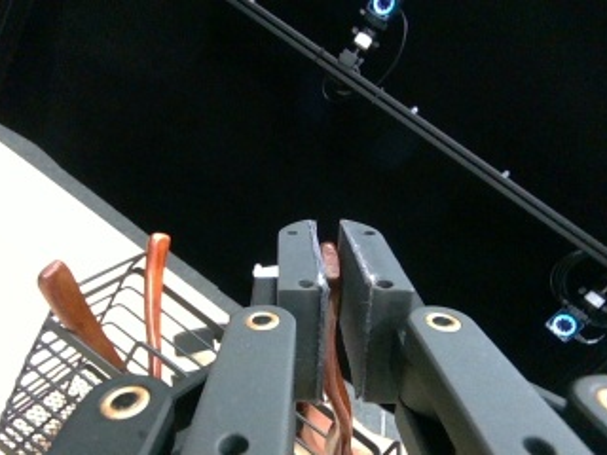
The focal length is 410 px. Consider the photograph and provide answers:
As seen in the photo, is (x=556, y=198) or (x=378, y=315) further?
(x=556, y=198)

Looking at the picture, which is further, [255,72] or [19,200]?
[255,72]

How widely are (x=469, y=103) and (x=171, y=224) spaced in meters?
1.043

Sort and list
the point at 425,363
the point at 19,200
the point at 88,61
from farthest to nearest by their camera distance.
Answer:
the point at 88,61, the point at 19,200, the point at 425,363

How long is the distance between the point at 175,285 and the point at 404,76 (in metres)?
0.927

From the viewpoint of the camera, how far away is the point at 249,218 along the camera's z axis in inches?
55.08

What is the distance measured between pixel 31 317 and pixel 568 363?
1.485 metres

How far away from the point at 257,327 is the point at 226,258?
4.670ft

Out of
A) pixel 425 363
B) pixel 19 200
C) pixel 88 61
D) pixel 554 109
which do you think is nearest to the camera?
pixel 425 363

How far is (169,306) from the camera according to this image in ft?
1.563

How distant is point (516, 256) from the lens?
1.254 meters

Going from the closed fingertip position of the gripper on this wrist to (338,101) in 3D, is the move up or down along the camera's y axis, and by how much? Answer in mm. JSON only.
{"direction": "up", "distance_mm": 381}

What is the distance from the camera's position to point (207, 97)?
4.282 feet

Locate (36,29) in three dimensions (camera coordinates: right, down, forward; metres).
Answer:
(-0.903, -0.672, 1.355)

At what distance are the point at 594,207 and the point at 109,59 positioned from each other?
1.547 m

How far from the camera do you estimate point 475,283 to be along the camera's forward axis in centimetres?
130.2

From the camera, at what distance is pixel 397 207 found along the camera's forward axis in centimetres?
127.8

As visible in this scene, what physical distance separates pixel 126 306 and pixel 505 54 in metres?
1.125

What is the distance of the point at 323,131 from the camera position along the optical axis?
126.0cm

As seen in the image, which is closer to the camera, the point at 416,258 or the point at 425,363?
the point at 425,363

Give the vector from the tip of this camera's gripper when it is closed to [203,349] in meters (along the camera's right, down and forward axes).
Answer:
(-0.109, 0.119, 0.309)

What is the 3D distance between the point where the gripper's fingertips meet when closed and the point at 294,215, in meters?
1.248

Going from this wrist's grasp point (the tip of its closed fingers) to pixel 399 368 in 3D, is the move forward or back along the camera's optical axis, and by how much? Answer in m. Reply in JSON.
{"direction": "back", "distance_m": 0.036}

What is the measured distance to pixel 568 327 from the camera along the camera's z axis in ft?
4.158

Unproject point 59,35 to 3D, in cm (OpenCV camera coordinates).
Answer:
(-81.8, -64.7, 134.6)

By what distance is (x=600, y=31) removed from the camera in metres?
1.047

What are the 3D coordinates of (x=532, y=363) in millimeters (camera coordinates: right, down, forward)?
(733, 436, 1338)
